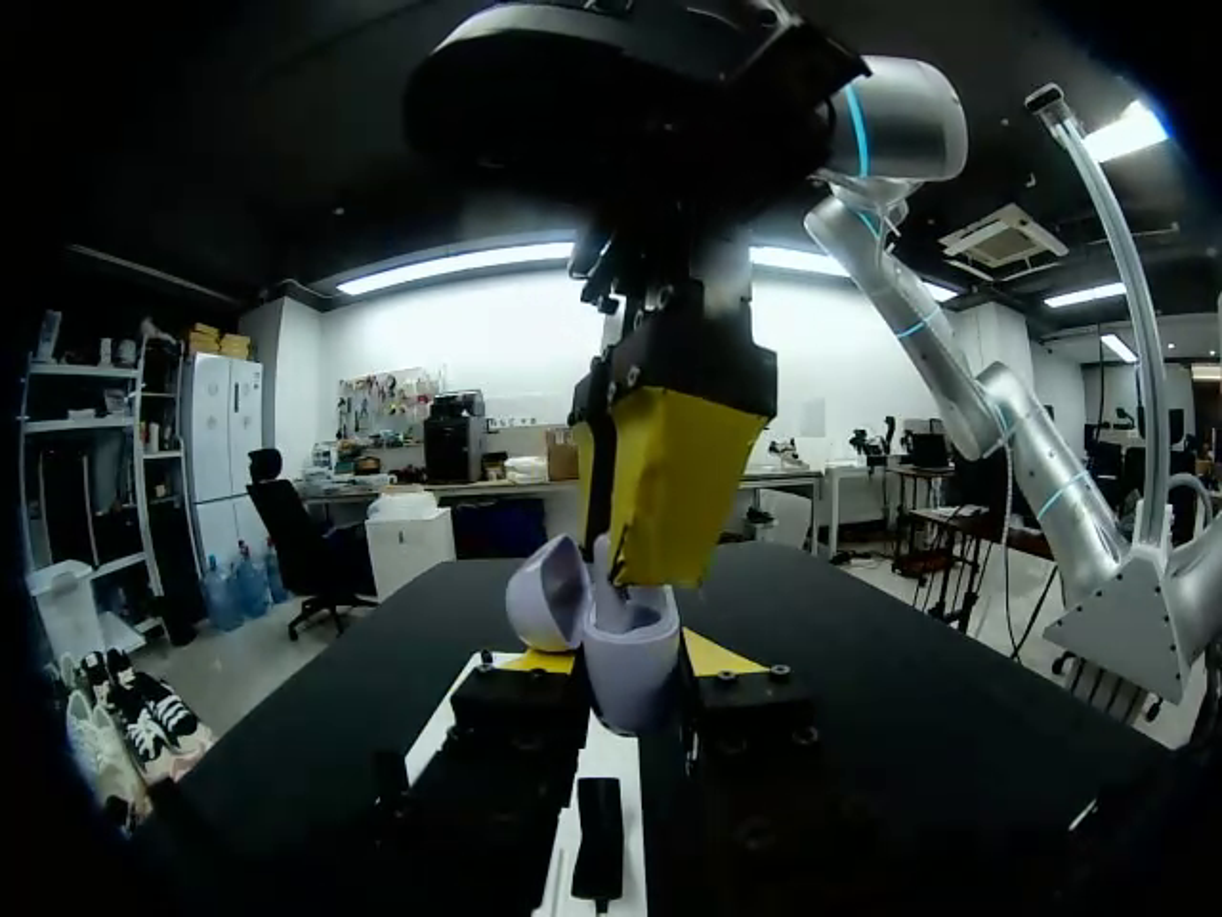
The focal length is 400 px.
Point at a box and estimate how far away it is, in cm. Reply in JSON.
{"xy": [562, 449], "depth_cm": 250.4}
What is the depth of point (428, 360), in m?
2.977
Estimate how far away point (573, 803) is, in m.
0.175
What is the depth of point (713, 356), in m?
0.065
